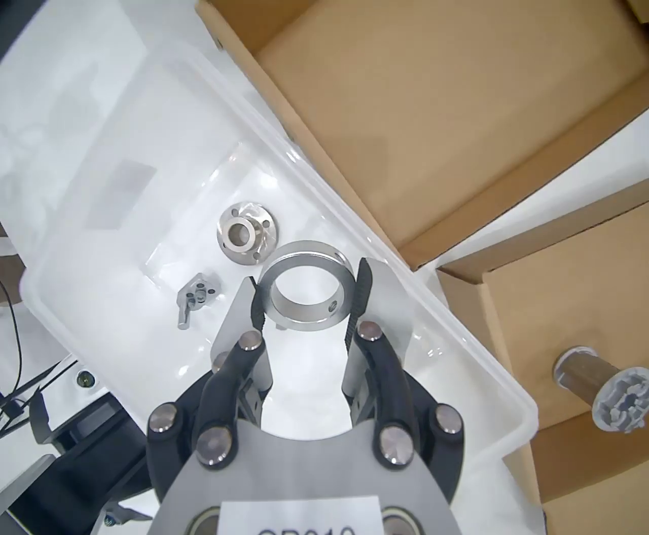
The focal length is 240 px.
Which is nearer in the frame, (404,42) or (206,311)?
(404,42)

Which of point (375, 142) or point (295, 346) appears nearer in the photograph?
point (375, 142)

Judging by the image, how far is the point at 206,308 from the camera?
0.251 meters

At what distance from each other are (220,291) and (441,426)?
225mm

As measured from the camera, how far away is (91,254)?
0.254m

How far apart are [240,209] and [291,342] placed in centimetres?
13.9

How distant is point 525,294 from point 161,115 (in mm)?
369

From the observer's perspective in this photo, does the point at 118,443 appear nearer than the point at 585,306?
No

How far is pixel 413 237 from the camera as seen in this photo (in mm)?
210

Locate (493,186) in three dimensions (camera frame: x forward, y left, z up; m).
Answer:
(0.192, -0.140, 0.061)

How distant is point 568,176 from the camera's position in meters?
0.187

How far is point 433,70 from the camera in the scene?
0.183 m

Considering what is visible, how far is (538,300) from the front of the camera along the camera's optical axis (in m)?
0.214

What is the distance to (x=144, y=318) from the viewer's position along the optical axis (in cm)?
26.1

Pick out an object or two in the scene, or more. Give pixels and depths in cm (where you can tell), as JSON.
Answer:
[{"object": "metal ring", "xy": [299, 310]}, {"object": "tray", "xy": [167, 126], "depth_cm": 21.8}]

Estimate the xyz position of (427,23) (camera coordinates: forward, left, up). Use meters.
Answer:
(0.176, -0.084, 0.187)

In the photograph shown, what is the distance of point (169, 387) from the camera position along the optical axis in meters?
0.272

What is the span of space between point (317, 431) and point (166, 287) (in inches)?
8.77
